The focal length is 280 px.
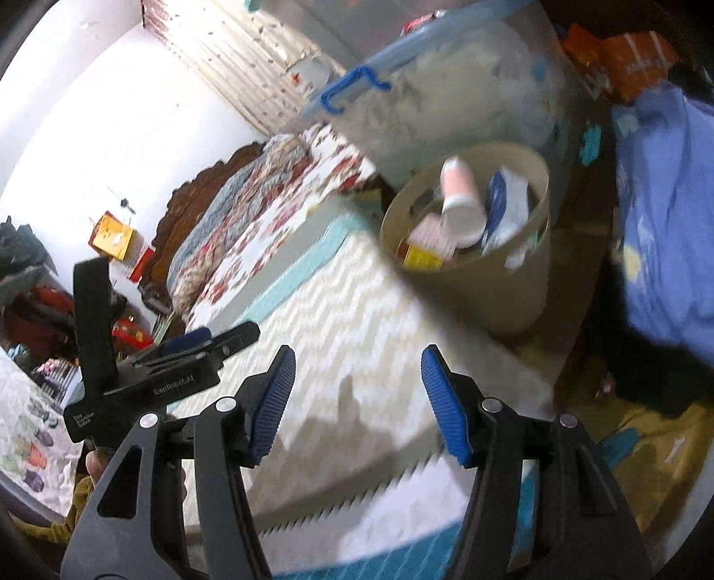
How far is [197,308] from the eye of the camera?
3.976 feet

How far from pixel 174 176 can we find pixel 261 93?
1.078 m

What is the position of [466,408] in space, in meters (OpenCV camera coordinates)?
(0.034, 0.038, 0.075)

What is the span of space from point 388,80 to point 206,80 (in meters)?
2.565

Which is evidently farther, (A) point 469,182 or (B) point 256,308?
(B) point 256,308

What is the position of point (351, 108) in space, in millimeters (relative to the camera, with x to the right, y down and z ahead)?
(-10, -318, 418)

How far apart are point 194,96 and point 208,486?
286.5 cm

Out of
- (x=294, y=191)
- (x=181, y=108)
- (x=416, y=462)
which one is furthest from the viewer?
(x=181, y=108)

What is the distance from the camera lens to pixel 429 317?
199 mm

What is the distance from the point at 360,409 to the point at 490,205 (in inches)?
9.47

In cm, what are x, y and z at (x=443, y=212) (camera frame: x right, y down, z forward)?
(8.8, -7.6, 26.6)

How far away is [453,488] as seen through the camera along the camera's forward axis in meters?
0.113

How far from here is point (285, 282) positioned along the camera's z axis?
17.11 inches

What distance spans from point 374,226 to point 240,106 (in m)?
2.353

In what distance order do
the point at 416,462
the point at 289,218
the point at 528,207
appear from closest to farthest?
the point at 416,462 → the point at 528,207 → the point at 289,218

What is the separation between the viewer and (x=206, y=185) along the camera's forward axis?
2032 mm

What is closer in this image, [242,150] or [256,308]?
[256,308]

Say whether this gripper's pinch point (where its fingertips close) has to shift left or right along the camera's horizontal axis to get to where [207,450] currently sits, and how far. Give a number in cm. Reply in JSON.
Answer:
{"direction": "left", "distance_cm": 4.0}

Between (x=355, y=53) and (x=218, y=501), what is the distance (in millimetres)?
567

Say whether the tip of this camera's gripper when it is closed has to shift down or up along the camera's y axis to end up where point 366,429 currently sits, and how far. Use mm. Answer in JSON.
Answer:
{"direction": "down", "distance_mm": 63}

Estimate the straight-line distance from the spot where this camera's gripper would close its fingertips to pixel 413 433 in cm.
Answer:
6.8

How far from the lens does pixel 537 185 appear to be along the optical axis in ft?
0.815

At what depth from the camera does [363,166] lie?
0.762m

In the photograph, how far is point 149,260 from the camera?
75.48 inches

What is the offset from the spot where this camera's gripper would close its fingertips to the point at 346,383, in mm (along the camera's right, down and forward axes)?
(-9, 42, 85)

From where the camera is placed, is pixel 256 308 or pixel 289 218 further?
pixel 289 218

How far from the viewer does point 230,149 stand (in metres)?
2.102
